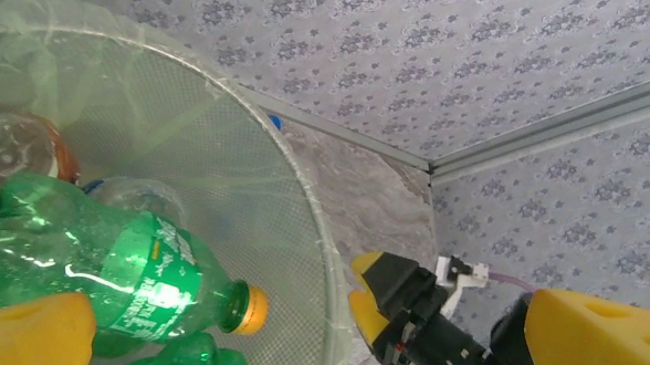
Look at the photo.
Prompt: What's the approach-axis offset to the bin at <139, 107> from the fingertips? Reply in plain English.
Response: Around 190 millimetres to go.

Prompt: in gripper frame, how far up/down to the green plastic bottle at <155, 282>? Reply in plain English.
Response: Move 76 millimetres down.

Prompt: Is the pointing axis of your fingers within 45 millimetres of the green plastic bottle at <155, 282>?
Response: no

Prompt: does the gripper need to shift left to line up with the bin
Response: yes

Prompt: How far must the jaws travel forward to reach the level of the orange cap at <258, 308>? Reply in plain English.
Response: I'd say 127 millimetres.

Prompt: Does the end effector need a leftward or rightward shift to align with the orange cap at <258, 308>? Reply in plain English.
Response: Left, as far as I can tell.

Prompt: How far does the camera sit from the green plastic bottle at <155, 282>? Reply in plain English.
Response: Close to 211 millimetres.

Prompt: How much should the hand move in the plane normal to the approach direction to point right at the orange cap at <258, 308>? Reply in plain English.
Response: It's 29 millimetres left and 125 millimetres down.

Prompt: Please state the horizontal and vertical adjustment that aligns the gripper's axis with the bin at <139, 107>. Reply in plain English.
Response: Move 106 millimetres left and 20 millimetres down.

